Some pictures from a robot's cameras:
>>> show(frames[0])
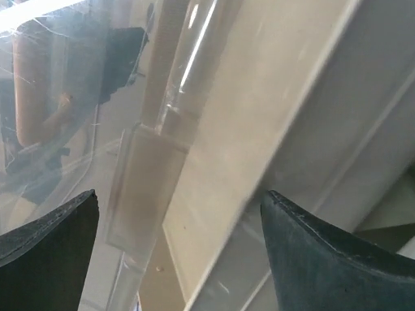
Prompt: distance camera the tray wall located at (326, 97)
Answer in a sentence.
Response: In this image, the depth of the tray wall located at (326, 97) is roughly 12.2 cm.

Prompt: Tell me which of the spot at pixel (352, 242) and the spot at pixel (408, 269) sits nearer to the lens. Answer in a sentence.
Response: Between the spot at pixel (408, 269) and the spot at pixel (352, 242), the nearer to the camera turns out to be the spot at pixel (408, 269).

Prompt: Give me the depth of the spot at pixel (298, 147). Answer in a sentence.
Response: Looking through the camera, the spot at pixel (298, 147) is about 13.2 cm away.

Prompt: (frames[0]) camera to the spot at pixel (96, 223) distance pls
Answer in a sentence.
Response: Along the camera's viewing axis, the spot at pixel (96, 223) is 13.8 cm out.

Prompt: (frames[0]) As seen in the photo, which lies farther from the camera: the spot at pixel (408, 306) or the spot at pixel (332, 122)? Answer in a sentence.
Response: Depth comparison of the spot at pixel (408, 306) and the spot at pixel (332, 122): the farther is the spot at pixel (332, 122).

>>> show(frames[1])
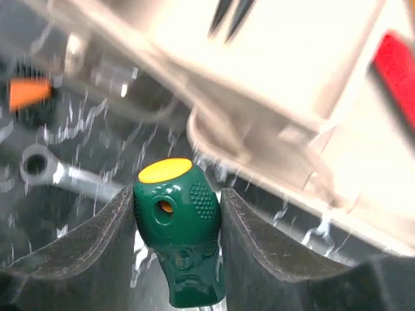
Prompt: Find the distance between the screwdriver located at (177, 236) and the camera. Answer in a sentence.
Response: From the viewpoint of this photo, the screwdriver located at (177, 236) is 12.8 cm away.

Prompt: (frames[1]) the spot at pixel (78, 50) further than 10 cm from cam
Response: yes

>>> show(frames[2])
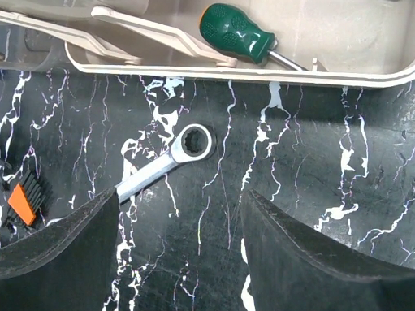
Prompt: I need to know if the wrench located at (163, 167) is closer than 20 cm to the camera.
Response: no

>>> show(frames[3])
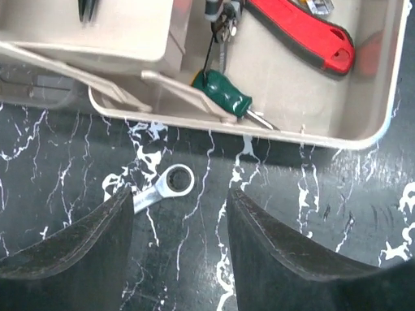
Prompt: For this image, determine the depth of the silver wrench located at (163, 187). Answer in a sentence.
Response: The distance from the camera to the silver wrench located at (163, 187) is 35.3 cm.

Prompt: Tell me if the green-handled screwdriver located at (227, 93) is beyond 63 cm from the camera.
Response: no

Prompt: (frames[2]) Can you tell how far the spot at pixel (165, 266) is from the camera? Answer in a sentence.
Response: The distance from the camera to the spot at pixel (165, 266) is 33.0 cm.

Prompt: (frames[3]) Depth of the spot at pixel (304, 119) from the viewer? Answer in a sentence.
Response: The estimated depth of the spot at pixel (304, 119) from the camera is 34.1 cm.

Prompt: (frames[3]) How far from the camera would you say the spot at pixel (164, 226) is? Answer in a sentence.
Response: The distance from the camera to the spot at pixel (164, 226) comes out to 36.0 cm.

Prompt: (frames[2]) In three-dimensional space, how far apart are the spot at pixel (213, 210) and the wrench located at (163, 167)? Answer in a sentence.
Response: As the crow flies, the spot at pixel (213, 210) to the wrench located at (163, 167) is 6.0 cm.

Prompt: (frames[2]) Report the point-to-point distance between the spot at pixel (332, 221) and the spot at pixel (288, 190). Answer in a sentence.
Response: The direct distance between the spot at pixel (332, 221) and the spot at pixel (288, 190) works out to 3.8 cm.

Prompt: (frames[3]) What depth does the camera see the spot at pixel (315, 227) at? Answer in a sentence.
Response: The camera is separated from the spot at pixel (315, 227) by 33.4 cm.

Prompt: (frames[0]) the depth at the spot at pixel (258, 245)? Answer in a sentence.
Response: Relative to the camera, the spot at pixel (258, 245) sits at a depth of 16.0 cm.

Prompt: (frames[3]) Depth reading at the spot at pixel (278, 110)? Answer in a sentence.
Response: As far as I can tell, the spot at pixel (278, 110) is 34.6 cm from the camera.

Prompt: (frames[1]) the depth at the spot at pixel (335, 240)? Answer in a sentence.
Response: Looking through the camera, the spot at pixel (335, 240) is about 30.4 cm away.

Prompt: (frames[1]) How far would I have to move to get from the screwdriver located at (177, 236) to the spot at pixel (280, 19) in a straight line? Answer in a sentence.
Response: The screwdriver located at (177, 236) and the spot at pixel (280, 19) sit about 14.9 cm from each other.

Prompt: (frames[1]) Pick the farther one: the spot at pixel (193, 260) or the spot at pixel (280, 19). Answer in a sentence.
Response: Seen from the camera, of the spot at pixel (193, 260) and the spot at pixel (280, 19) the further one is the spot at pixel (280, 19).

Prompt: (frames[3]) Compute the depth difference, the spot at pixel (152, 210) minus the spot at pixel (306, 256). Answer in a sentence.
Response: The range offset of the spot at pixel (152, 210) beyond the spot at pixel (306, 256) is 28.4 cm.

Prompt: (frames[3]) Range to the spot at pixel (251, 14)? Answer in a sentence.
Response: As far as I can tell, the spot at pixel (251, 14) is 35.8 cm from the camera.

